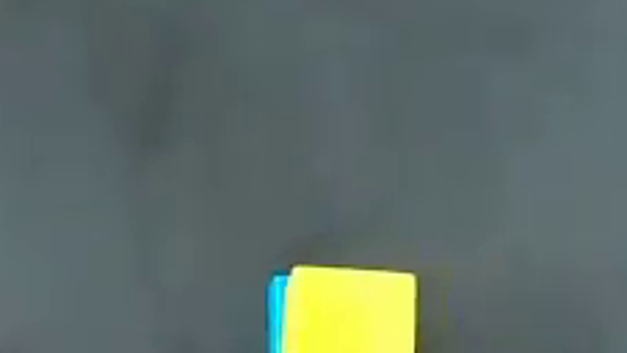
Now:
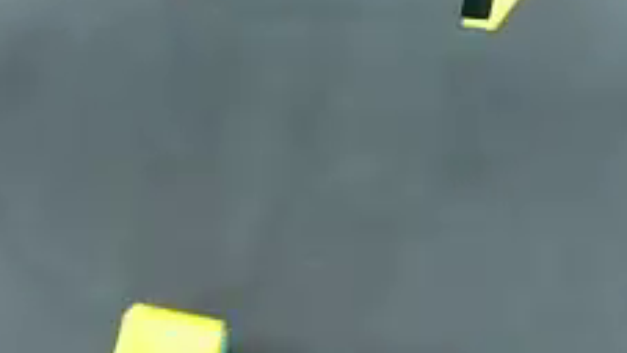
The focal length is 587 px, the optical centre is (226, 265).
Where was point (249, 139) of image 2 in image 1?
[311, 59]
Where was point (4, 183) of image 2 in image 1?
[26, 144]
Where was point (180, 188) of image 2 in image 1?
[243, 123]
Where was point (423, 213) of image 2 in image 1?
[510, 127]
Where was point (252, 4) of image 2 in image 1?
out of view
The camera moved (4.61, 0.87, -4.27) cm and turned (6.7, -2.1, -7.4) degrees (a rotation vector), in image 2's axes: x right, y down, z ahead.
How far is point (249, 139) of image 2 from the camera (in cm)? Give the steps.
Match in image 1: (311, 59)
Lens distortion: too large to triangulate
Depth by eye: about 30.7 cm
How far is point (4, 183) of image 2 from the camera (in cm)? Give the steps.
Match in image 1: (26, 144)
Lens distortion: too large to triangulate
Depth by eye: about 30.3 cm
